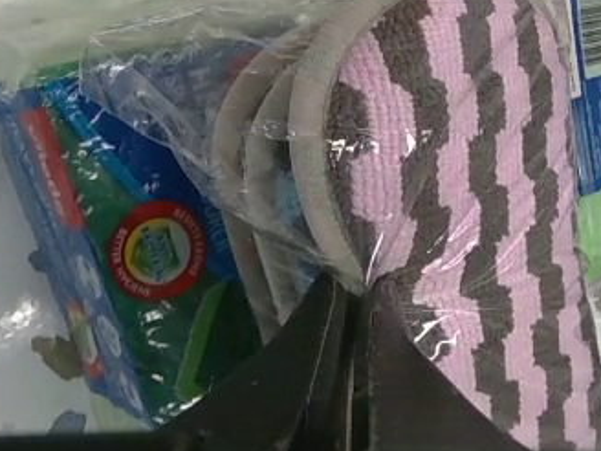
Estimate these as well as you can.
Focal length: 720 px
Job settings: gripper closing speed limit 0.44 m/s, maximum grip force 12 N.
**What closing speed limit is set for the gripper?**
The gripper closing speed limit is 0.44 m/s.

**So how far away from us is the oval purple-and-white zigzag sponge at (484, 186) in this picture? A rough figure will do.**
About 152 mm.

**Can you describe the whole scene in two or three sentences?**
A stack of rounded pads with grey edging sits in clear plastic, and the front one has pink and dark zigzag stripes. To the left is a blue and green printed package with a round red-bordered badge. Dark gripper fingers reach in from the bottom of the view.

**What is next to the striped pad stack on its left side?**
A blue and green printed package is to the left of the stack.

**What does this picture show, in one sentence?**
It shows a close-up of a dark gripper in front of plastic-wrapped, rounded cleaning pads and other colourful packaging.

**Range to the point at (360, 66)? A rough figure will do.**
It's roughly 129 mm from the lens.

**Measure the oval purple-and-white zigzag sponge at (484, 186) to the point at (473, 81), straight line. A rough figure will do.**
approx 23 mm

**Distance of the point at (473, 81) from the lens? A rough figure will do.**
It's about 145 mm away.

